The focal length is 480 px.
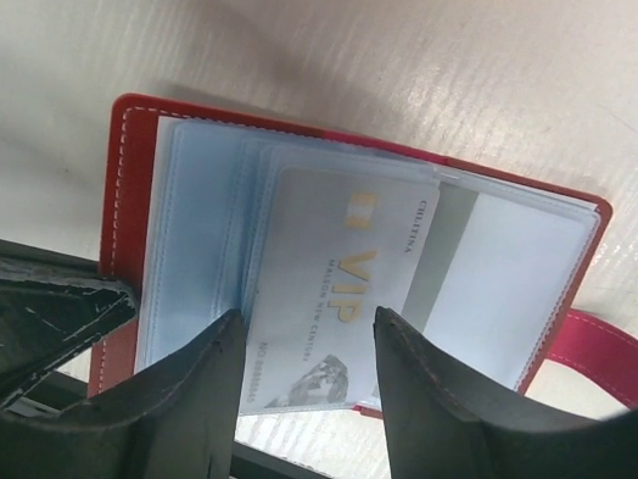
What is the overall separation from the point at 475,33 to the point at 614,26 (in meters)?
0.041

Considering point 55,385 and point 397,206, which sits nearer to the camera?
point 397,206

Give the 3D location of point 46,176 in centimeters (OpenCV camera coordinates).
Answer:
(-9.3, -2.2, 16.1)

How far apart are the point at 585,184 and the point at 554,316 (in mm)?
48

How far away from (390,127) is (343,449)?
134mm

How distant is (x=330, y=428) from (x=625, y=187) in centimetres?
14.2

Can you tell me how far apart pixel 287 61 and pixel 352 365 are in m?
0.103

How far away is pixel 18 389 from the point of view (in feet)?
0.397

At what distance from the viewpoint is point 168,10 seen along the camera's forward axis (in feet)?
0.472

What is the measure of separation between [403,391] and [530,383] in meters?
0.108

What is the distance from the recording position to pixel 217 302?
147 mm

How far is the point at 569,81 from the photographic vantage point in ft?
0.488

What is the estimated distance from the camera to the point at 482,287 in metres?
0.167

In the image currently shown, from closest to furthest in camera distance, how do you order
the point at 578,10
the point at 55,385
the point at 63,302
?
the point at 63,302
the point at 578,10
the point at 55,385

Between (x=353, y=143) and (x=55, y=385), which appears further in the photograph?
(x=55, y=385)

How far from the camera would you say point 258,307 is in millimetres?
148

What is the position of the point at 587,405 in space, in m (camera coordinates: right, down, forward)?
(0.108, 0.067, 0.188)

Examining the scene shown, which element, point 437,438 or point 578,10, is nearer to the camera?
point 437,438

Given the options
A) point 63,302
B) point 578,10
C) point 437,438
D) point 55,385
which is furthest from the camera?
point 55,385

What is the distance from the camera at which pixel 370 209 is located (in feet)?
0.481

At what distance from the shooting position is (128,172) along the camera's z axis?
0.405ft

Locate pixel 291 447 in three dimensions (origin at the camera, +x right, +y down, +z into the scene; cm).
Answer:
(-1.2, 8.9, 19.8)

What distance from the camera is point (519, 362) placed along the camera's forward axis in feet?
0.584
